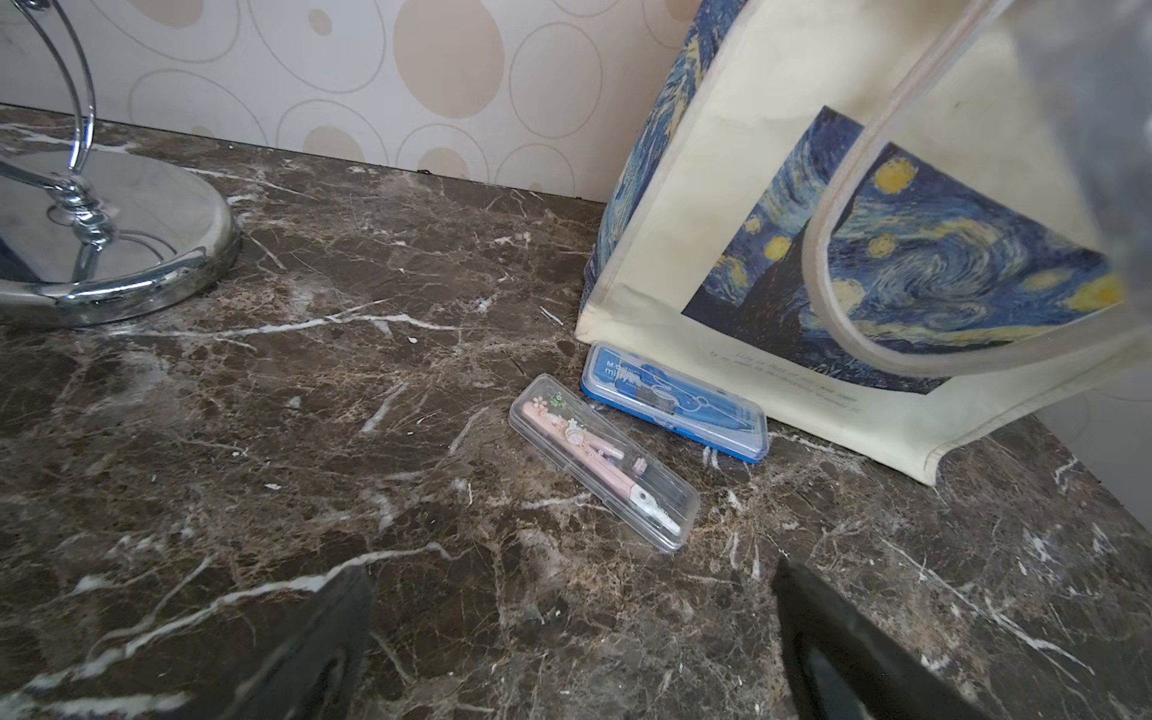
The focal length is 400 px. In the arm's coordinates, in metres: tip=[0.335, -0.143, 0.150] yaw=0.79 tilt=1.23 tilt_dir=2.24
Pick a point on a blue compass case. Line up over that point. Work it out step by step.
Blue compass case: pixel (674, 401)
Spot straight below the gripper: (485, 672)
Offset right in the picture ≈ 0.124 m
Offset up in the picture ≈ 0.165 m
Picture right, in the arm's axes = (cos(yaw), sin(yaw)) = (cos(0.79), sin(0.79)) = (0.704, 0.710)
Picture up, in the arm's axes = (-sin(yaw), cos(yaw)) = (-0.710, 0.704)
Move = offset right × picture right + offset up × picture up = 0.124 × (0.704, 0.710) + 0.165 × (-0.710, 0.704) = (-0.030, 0.204) m
New position = tip + move = (0.335, -0.143) + (-0.030, 0.204) = (0.305, 0.061) m
Distance to move = √((-0.030)² + 0.204²) = 0.206 m
Already lined up (within 0.02 m)? 0.206 ≥ 0.02, so no
